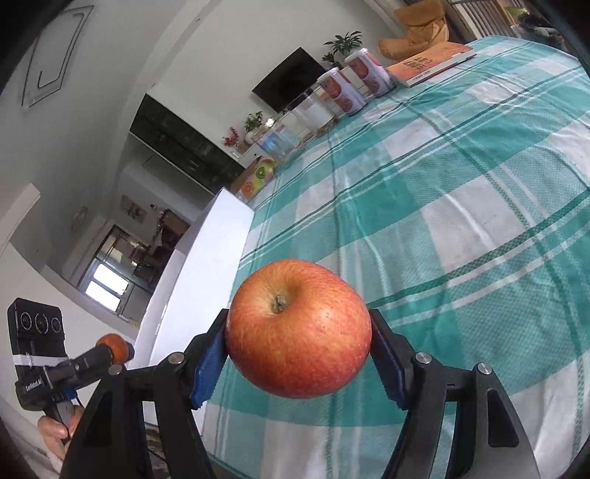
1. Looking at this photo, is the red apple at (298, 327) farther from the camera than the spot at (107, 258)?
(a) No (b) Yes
a
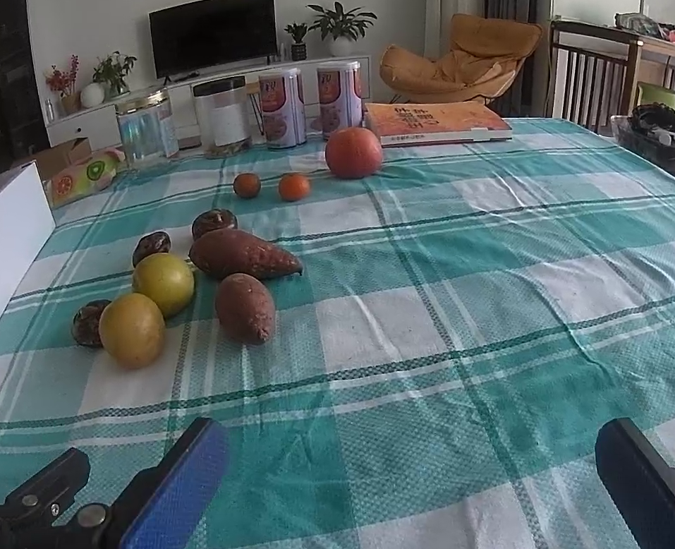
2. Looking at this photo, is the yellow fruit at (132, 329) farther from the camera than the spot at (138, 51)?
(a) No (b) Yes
a
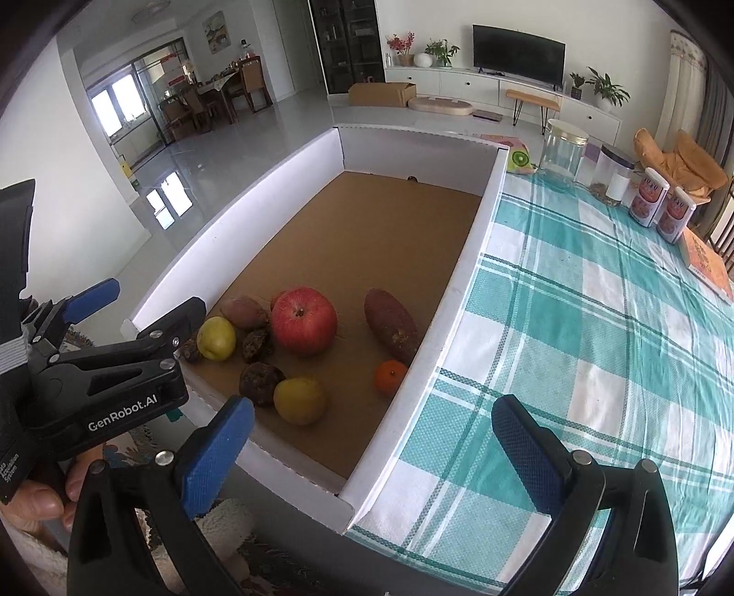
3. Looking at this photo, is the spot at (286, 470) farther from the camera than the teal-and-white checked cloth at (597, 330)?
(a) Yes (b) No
b
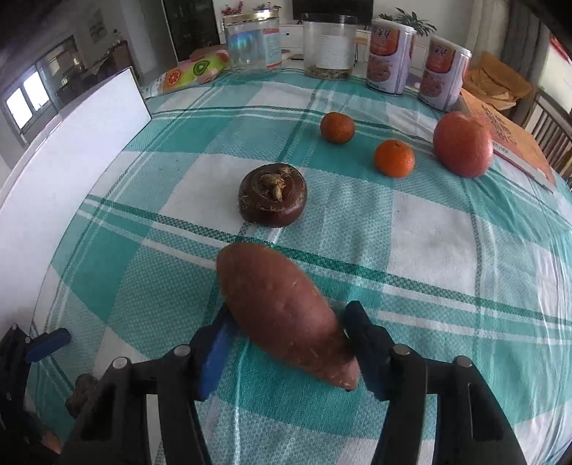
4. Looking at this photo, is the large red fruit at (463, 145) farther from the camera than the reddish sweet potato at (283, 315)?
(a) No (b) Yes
b
